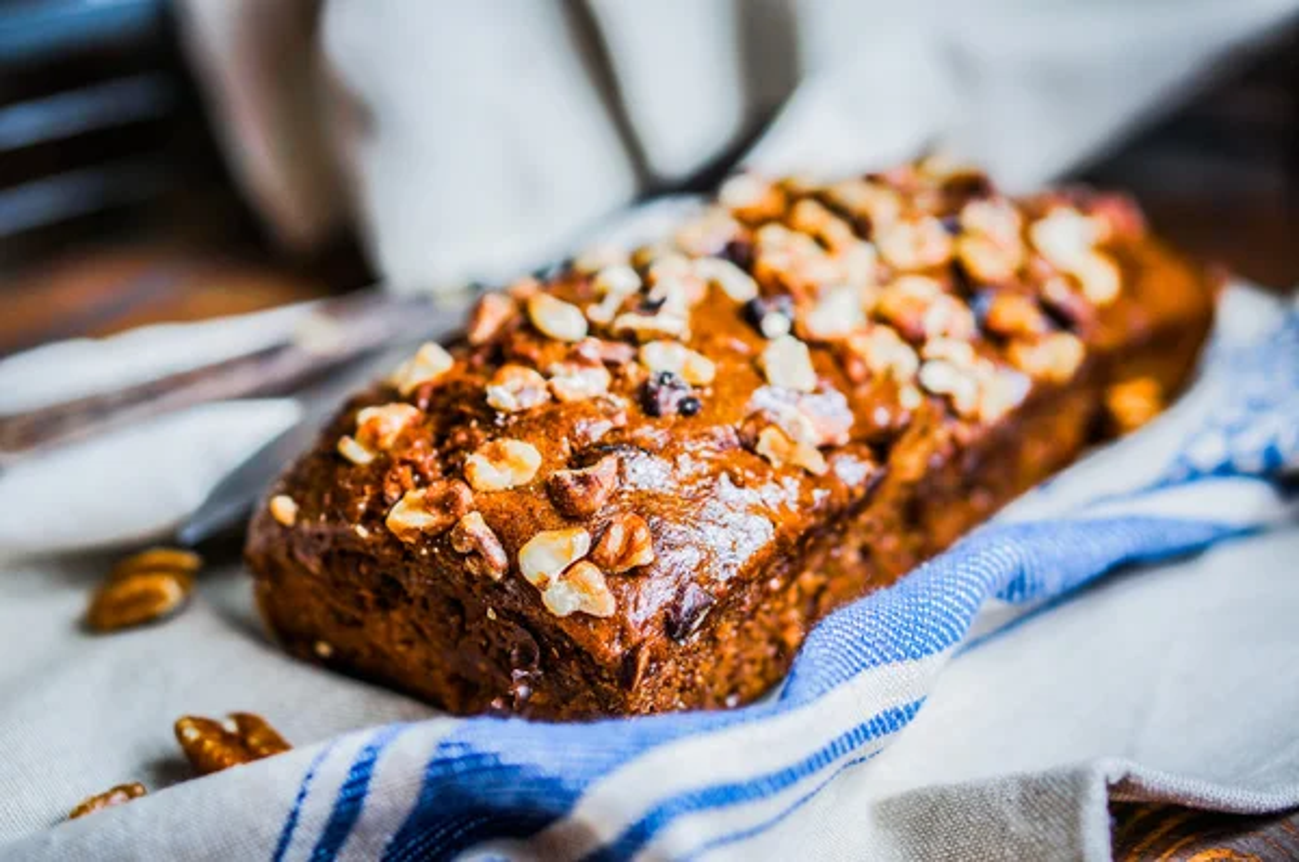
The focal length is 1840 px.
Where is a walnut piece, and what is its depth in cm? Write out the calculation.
Location: (226, 741)
Edge pixels: (178, 741), (284, 741)
Size in the image = 284 − 178 = 106 px
Real size ≈ 2.0 cm
Distance from the camera = focal length × real size ÷ size in the image = 1840 × 2.0 ÷ 106 = 34.7 cm
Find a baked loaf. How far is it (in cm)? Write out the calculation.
Location: (715, 440)
Edge pixels: (267, 616), (1176, 258)
Size in the image = √((1176 − 267)² + (616 − 258)²) = 977 px
Real size ≈ 20.1 cm
Distance from the camera = focal length × real size ÷ size in the image = 1840 × 20.1 ÷ 977 = 37.9 cm
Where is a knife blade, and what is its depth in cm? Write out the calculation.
Location: (297, 436)
Edge pixels: (178, 542), (462, 306)
Size in the image = √((462 − 178)² + (542 − 306)²) = 369 px
Real size ≈ 8.6 cm
Distance from the camera = focal length × real size ÷ size in the image = 1840 × 8.6 ÷ 369 = 42.9 cm
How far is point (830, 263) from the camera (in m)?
0.414
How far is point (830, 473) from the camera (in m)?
0.373
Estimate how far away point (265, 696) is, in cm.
38.0
